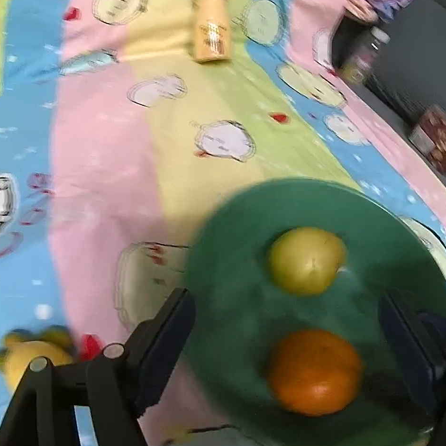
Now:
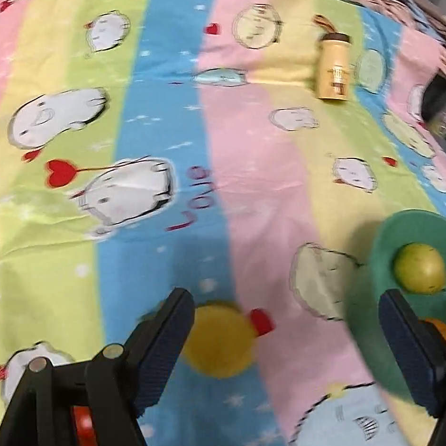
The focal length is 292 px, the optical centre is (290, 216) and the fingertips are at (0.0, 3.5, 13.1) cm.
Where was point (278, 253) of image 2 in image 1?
[103, 263]
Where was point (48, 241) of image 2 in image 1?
out of view
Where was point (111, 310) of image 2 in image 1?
out of view
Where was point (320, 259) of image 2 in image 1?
[161, 261]
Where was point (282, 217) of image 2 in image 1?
[108, 217]
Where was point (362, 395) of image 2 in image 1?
[213, 441]
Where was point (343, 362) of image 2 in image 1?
[186, 399]
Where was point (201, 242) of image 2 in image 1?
[26, 265]
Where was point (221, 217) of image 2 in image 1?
[45, 230]
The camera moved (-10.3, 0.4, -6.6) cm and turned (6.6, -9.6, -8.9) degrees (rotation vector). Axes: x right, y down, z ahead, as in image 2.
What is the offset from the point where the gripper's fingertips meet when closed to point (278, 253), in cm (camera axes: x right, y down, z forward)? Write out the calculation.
In image 1: (103, 263)
Lens distortion: too large to triangulate
Estimated depth: about 26.7 cm
Right of the camera = (x - centre x) * depth / focal length = (278 - 290) * 26.7 / 292 = -1.1 cm
Down from the camera = (y - centre y) * depth / focal length = (253 - 216) * 26.7 / 292 = 3.4 cm
Offset = (right, down, depth) - fingertips = (-1.1, 3.4, 26.7) - (0.0, 3.5, 13.1) = (-1.1, -0.1, 13.6) cm
Would the fingertips close on that exact spot? no
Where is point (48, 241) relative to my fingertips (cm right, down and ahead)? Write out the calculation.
In image 1: out of view, so can't triangulate
Estimated depth: about 18.5 cm
Right of the camera: about -20.7 cm
Down from the camera: about 2.2 cm
Offset = (right, down, depth) - fingertips = (-20.7, 2.2, 18.5) - (0.0, 3.5, 13.1) = (-20.7, -1.3, 5.4) cm
Would the fingertips close on that exact spot? no
